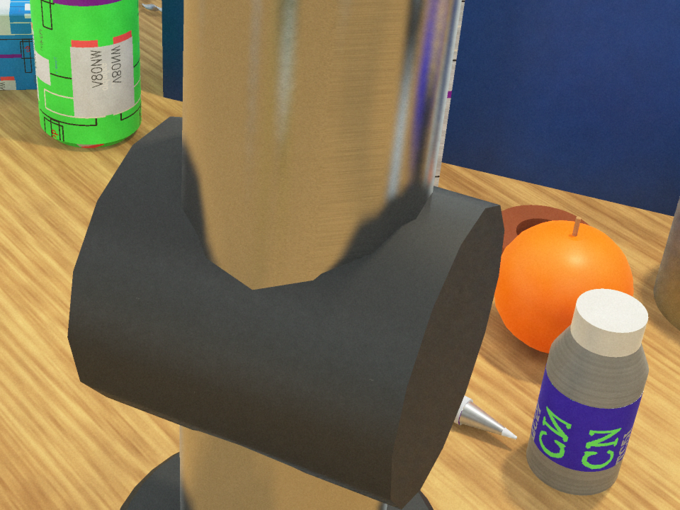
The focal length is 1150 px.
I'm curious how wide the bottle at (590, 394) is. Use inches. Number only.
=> 1.6
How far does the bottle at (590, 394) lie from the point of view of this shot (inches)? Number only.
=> 18.9
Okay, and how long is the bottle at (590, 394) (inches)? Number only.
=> 3.7
